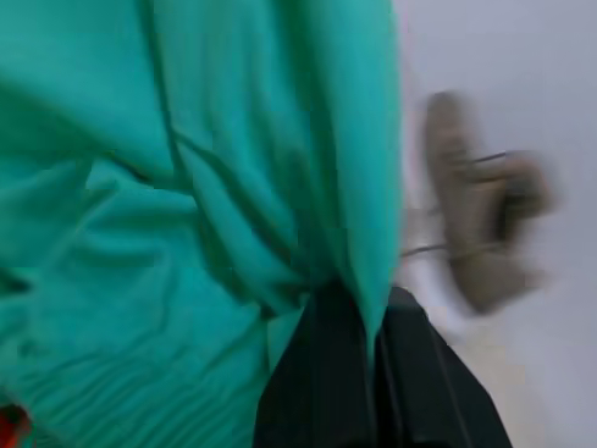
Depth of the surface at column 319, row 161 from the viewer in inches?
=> about 3.3 inches
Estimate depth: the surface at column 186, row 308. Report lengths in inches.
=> about 3.8 inches
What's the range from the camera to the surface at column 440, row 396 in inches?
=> about 2.5 inches
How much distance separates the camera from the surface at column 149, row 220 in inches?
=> about 4.1 inches
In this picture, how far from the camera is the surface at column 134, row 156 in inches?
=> about 4.1 inches
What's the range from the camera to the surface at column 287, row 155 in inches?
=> about 3.5 inches
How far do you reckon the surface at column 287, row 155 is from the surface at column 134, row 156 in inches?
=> about 1.5 inches
